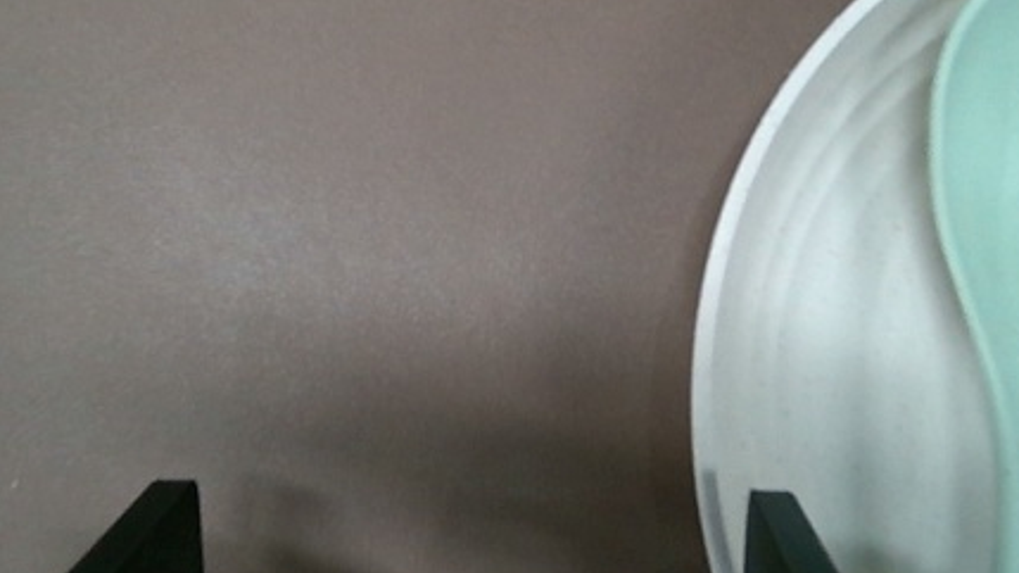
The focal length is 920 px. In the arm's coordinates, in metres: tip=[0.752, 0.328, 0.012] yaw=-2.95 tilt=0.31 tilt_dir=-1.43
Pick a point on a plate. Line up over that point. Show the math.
Plate: at (837, 383)
Going straight down, the gripper lands at: (475, 532)
Error right in the picture ≈ 0.071 m
Error up in the picture ≈ 0.027 m
Picture right, in the arm's axes = (cos(yaw), sin(yaw)) = (cos(-2.95), sin(-2.95)) = (-0.982, -0.190)
Picture up, in the arm's axes = (-sin(yaw), cos(yaw)) = (0.190, -0.982)
Move = error right × picture right + error up × picture up = 0.071 × (-0.982, -0.190) + 0.027 × (0.190, -0.982) = (-0.065, -0.040) m
Target = tip + move = (0.752, 0.328) + (-0.065, -0.040) = (0.687, 0.288) m
Length of the move = √((-0.065)² + (-0.040)²) = 0.076 m
Lined up before the move (within 0.02 m)? 0.076 ≥ 0.02, so no
